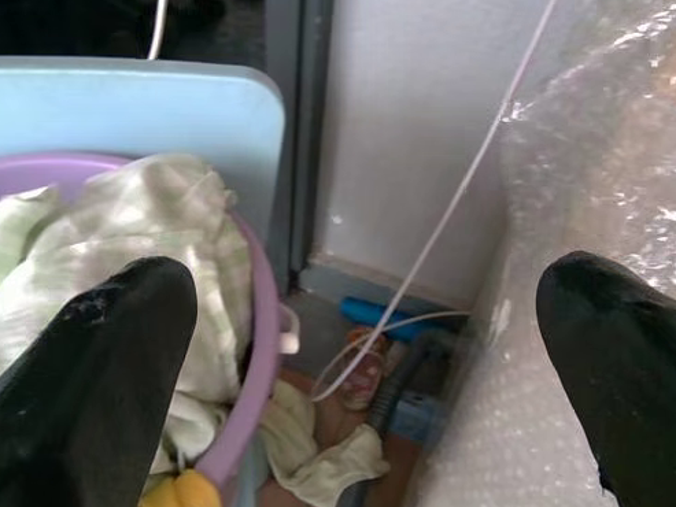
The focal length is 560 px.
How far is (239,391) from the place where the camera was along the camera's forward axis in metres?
0.296

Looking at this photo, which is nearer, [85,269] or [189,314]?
[189,314]

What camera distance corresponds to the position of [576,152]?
0.675ft

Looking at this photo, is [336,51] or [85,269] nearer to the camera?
[85,269]

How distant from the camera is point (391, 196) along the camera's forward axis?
890 mm

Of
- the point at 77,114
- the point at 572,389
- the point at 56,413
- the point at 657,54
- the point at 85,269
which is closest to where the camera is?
the point at 56,413

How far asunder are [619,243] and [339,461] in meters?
0.738

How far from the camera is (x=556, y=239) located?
0.233 meters

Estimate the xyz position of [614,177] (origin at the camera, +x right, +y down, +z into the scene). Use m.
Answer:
(0.097, -0.027, 0.195)

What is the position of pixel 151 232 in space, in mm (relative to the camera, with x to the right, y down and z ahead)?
(-97, -11, 292)

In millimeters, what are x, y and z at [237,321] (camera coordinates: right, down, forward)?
(-56, 38, 313)

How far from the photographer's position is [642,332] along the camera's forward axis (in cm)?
7.2

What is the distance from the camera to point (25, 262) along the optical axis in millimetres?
257

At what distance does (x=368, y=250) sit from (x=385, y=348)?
0.572ft

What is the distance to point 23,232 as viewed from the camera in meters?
0.278

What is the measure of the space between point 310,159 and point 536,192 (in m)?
0.654

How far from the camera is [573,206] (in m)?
0.217

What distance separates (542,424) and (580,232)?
10.3 centimetres

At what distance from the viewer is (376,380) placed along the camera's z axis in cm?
93.3

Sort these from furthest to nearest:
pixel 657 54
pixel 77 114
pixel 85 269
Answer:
pixel 77 114 → pixel 85 269 → pixel 657 54

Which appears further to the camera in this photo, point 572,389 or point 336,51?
point 336,51

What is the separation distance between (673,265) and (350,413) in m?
0.773

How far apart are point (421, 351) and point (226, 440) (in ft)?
2.346
